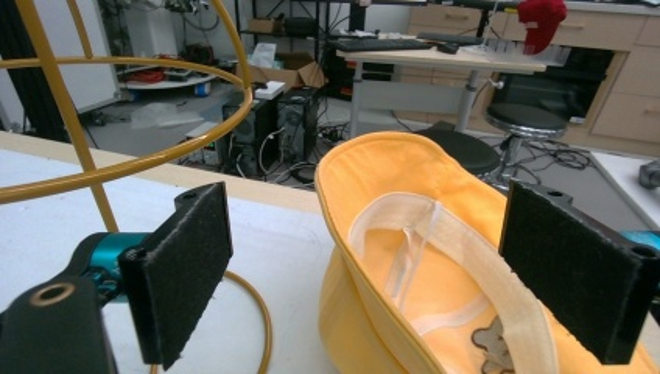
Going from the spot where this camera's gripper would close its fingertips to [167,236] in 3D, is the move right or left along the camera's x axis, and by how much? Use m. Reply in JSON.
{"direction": "left", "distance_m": 0.042}

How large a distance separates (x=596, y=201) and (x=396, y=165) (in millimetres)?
1943

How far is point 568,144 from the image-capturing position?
7.589 feet

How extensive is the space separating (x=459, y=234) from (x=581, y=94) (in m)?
2.593

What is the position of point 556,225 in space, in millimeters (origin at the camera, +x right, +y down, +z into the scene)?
(54, 9, 80)

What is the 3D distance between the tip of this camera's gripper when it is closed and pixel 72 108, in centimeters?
12.7

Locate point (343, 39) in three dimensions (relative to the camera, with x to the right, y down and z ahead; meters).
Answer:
(0.059, -0.657, 1.514)

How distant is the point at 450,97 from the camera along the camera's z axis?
70.86 inches

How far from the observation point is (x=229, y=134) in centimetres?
162.0

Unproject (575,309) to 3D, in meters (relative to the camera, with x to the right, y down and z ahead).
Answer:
(0.054, 0.027, 0.075)

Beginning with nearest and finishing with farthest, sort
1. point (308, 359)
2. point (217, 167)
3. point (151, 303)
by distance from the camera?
point (151, 303) < point (308, 359) < point (217, 167)

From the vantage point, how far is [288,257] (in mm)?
317

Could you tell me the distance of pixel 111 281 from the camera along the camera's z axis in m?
0.067

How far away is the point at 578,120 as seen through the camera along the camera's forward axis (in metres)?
2.228

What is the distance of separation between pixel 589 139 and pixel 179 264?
283.9 centimetres

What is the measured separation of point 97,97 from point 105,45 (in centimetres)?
32.1

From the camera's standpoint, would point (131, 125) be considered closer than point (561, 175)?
No

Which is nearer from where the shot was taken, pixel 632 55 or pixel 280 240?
pixel 280 240

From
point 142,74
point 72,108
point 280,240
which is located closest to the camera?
point 72,108

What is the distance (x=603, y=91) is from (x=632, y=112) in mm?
222

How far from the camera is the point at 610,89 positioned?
2.088 meters

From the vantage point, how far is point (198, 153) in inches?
68.96

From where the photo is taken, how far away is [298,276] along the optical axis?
0.298m

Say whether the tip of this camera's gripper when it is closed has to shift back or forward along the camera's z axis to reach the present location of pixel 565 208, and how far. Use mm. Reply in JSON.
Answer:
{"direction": "back", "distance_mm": 33}

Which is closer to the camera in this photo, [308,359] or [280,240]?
[308,359]

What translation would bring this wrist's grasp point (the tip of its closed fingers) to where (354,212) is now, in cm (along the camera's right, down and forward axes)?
(0.6, 1.0, 9.7)

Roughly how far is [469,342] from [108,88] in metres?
2.592
